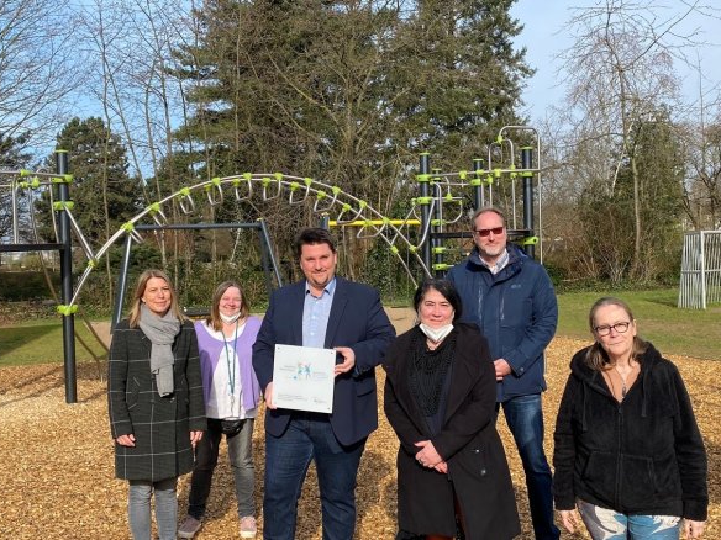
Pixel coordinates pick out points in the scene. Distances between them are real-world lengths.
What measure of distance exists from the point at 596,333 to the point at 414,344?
0.68m

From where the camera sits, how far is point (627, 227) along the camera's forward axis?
26349mm

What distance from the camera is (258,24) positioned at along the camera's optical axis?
71.4 feet

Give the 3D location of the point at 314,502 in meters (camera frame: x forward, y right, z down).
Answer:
(5.07, -0.27, 1.37)

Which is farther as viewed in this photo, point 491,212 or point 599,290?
point 599,290

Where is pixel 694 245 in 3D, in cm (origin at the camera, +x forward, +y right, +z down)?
(1919, 748, -54)

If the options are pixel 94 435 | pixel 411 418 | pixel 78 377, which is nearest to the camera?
pixel 411 418

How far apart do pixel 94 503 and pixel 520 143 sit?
2398cm

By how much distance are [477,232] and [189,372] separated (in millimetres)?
1466

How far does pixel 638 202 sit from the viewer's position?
26.0 meters

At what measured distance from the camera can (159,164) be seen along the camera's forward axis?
70.5ft

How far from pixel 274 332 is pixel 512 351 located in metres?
1.04

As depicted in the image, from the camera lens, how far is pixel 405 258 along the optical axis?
2380 centimetres

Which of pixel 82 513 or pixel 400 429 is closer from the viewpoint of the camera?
pixel 400 429

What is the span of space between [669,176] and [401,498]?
25482 mm

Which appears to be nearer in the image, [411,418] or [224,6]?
[411,418]

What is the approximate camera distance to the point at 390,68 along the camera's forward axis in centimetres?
2221

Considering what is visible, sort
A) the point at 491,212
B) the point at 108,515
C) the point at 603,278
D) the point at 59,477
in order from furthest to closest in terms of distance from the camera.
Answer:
the point at 603,278 > the point at 59,477 > the point at 108,515 > the point at 491,212

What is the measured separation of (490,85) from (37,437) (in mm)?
21123

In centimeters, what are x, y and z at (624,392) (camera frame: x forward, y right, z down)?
(281, 86, 40)

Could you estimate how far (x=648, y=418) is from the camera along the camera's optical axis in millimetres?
2744

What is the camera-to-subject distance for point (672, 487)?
2.73 meters

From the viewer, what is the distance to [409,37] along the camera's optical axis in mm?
22204
